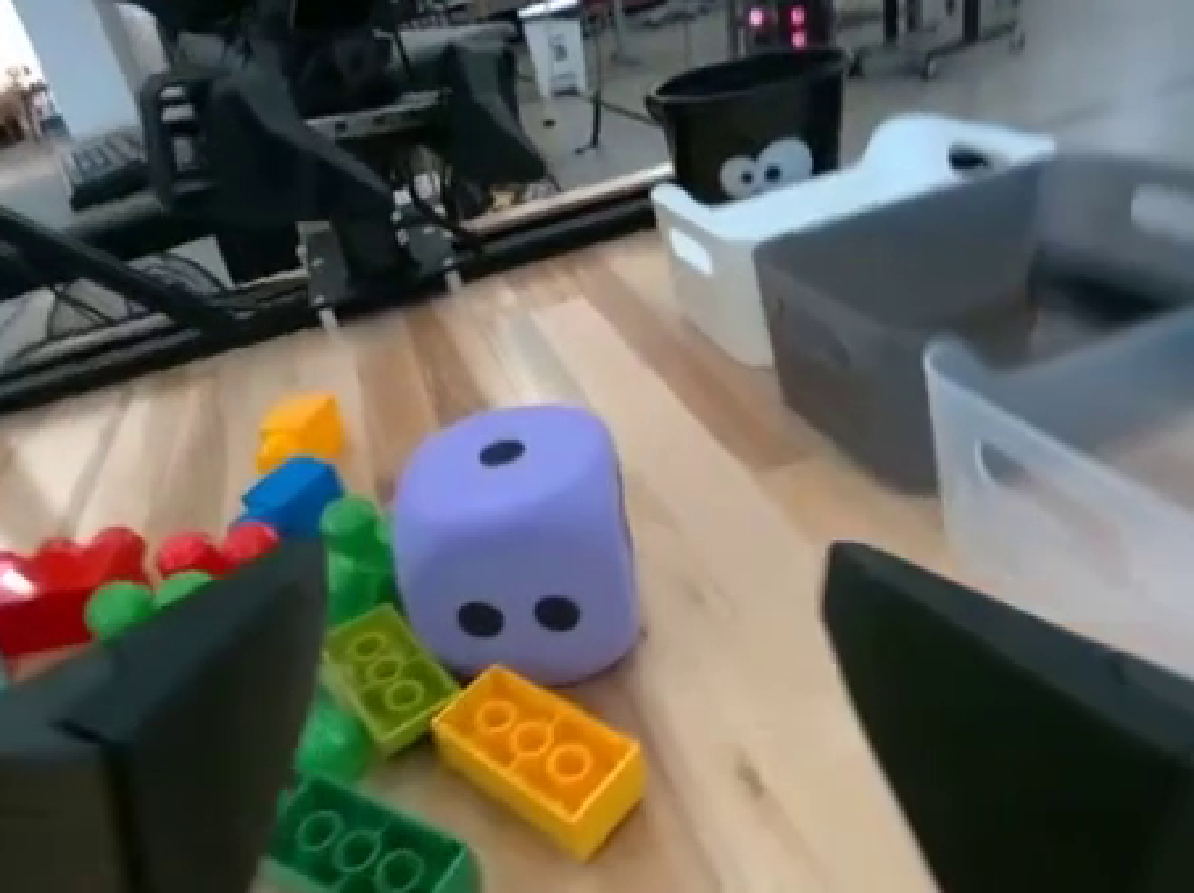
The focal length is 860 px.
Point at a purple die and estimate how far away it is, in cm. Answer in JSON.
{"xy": [512, 543], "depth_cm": 28.3}
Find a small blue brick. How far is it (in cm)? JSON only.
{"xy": [291, 496], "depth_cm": 41.8}
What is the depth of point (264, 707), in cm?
8.5
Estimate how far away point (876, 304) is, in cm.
46.1
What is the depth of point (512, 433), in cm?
32.0
